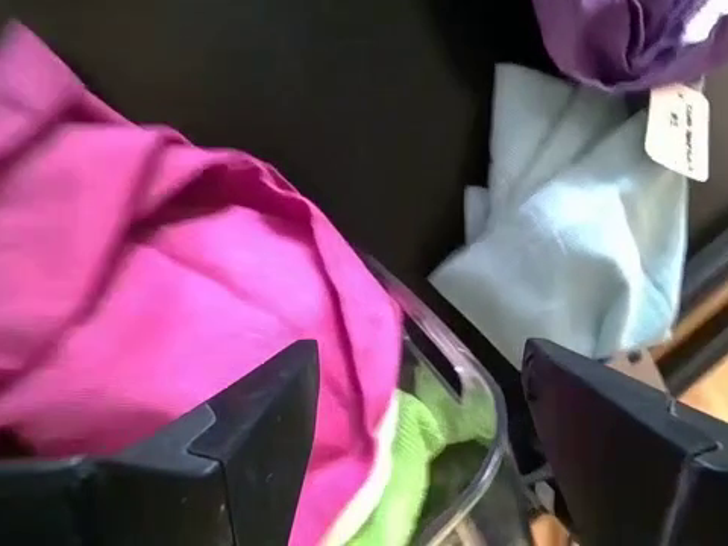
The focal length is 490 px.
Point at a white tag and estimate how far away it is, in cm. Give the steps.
Position in the image: (678, 122)
Edges: (676, 169), (678, 85)
Apparent size = sqrt((678 - 676)^2 + (169 - 85)^2) = 84 px
True size ≈ 3.9 cm
Depth = focal length * true size / apparent size = 490 * 3.9 / 84 = 22.8 cm
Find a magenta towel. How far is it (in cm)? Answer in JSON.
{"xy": [116, 260], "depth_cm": 17.0}
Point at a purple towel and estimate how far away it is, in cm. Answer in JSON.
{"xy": [627, 44], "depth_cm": 20.7}
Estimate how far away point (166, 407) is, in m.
0.151
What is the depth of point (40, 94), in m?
0.166
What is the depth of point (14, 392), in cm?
14.9
